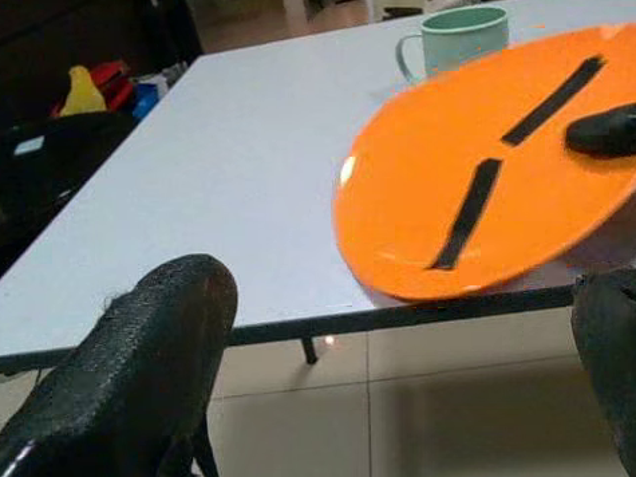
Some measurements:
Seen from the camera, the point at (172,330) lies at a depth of 7.4 cm.
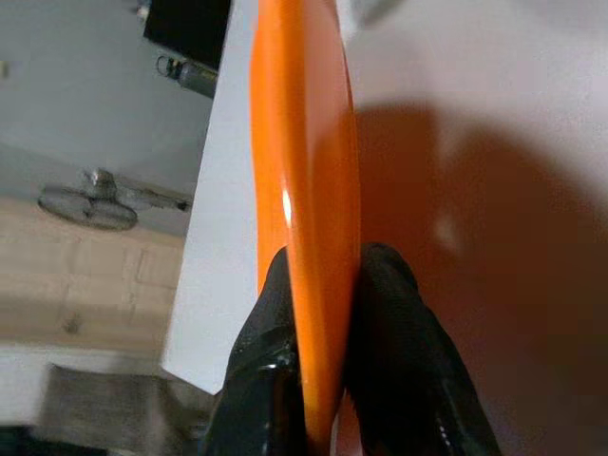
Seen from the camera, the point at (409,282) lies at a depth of 7.4 cm.
